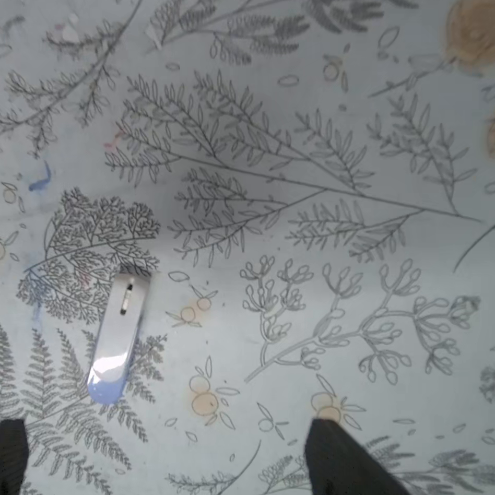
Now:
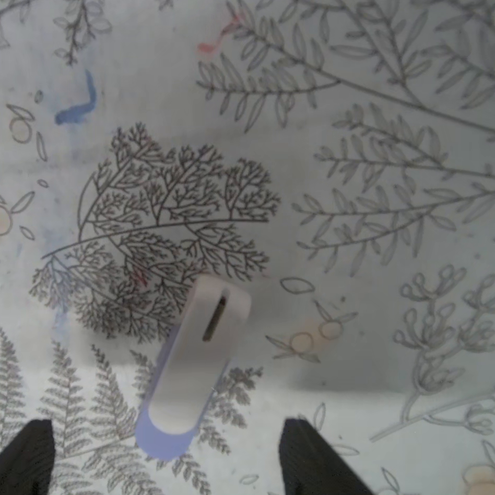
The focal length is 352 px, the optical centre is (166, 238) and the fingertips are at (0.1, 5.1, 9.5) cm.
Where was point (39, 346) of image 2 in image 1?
[24, 333]
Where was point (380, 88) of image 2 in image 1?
[203, 159]
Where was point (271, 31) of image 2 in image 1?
[141, 134]
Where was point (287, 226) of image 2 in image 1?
[166, 240]
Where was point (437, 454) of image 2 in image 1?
[290, 388]
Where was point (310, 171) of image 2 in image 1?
[174, 206]
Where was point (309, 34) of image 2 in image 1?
[160, 134]
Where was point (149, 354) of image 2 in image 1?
[93, 331]
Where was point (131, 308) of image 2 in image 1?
[80, 300]
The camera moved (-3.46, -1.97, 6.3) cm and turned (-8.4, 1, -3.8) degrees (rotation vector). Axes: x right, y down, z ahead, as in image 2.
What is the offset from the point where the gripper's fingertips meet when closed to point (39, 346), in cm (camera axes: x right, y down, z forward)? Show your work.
In image 1: (24, 333)
Lens distortion: small
Without the rotation = (24, 333) rotated by (8.4, -1, 3.8) degrees = (16, 270)
Disparity in y = 270 - 346 = -76 px
Pixels from centre = 270 - 238 = 32 px
Depth = (focal length * move down - pixels from centre * move ahead) / disparity = (352 * (-1.97) - 32 * 6.3) / (-76) = (-693.44 - 201.6) / (-76) = -895.04 / (-76) = 11.8 cm
Right of the camera: about -4.3 cm
Down from the camera: about 3.4 cm
Offset = (right, down, depth) - fingertips = (-4.3, 3.4, 11.8) - (0.1, 5.1, 9.5) = (-4.4, -1.7, 2.3) cm
Between the fingers? no
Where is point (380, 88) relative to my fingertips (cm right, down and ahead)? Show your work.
In image 1: (203, 159)
Lens distortion: small
Without the rotation = (203, 159) rotated by (8.4, -1, 3.8) degrees = (205, 105)
Disparity in x = 205 - 380 = -175 px
Pixels from centre = 205 - 166 = 39 px
Depth = (focal length * move right - pixels from centre * move ahead) / disparity = (352 * (-3.46) - 39 * 6.3) / (-175) = (-1217.92 - 245.7) / (-175) = -1463.62 / (-175) = 8.4 cm
Right of the camera: about 5.1 cm
Down from the camera: about -3.3 cm
Offset = (right, down, depth) - fingertips = (5.1, -3.3, 8.4) - (0.1, 5.1, 9.5) = (5.0, -8.4, -1.1) cm
Between the fingers? no
